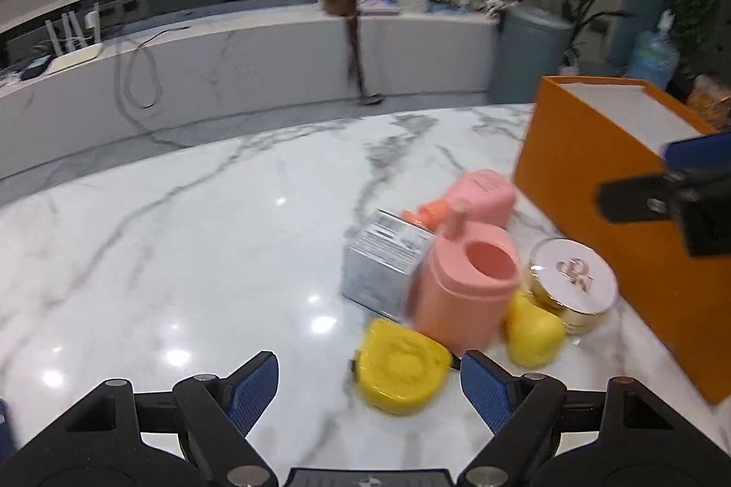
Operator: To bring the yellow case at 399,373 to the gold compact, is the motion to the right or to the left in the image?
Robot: right
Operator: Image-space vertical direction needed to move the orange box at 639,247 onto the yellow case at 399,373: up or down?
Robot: down
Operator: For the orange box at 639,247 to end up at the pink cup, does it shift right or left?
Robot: left
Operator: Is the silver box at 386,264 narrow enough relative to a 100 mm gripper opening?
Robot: yes
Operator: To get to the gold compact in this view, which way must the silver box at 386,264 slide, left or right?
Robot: right
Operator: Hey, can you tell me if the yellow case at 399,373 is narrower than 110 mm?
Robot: yes
